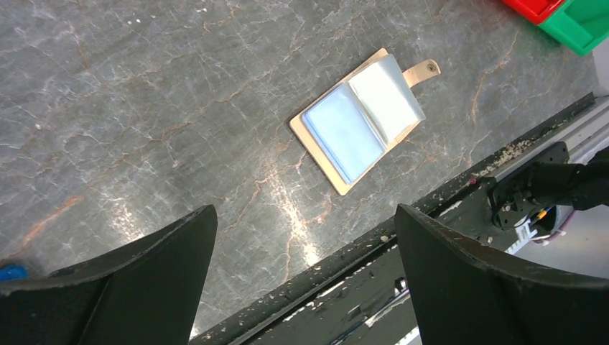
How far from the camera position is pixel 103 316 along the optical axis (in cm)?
6.7

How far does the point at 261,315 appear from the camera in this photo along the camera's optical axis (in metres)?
0.33

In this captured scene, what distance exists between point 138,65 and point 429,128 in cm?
34.2

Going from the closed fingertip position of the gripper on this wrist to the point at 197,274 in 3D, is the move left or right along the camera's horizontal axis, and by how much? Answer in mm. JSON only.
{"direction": "left", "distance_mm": 42}

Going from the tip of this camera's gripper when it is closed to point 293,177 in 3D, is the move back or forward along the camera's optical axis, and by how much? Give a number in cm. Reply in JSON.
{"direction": "forward", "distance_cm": 18.8}

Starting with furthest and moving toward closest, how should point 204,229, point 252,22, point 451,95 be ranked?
point 451,95
point 252,22
point 204,229

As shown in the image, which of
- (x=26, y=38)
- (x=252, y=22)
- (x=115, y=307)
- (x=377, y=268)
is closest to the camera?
(x=115, y=307)

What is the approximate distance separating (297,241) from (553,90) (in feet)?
1.68

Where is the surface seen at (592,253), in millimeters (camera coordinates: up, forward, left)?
(-147, 572, -525)

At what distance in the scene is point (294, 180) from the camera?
33.8cm

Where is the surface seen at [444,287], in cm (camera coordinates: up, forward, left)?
(-3.5, 9.6, -4.2)

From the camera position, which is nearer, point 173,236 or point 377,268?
point 173,236

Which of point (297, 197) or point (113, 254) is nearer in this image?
point (113, 254)

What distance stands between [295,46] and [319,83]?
0.153 ft

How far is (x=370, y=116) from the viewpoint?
0.36 meters

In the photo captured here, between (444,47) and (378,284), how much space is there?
0.33 m

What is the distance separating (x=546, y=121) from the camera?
0.52 m

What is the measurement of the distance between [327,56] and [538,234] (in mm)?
453

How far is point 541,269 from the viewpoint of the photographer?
7.5cm

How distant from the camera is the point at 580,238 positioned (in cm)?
55.6

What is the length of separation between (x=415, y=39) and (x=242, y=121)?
253 mm

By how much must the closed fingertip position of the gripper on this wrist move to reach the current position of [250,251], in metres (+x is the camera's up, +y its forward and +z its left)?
(-0.061, 0.170, 0.059)

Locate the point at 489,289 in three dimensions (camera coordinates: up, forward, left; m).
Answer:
(-0.027, 0.073, -0.042)

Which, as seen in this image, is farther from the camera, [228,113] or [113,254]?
[228,113]

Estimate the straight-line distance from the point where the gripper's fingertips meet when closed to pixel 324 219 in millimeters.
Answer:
206

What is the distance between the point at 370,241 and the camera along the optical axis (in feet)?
1.25

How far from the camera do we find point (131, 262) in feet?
0.26
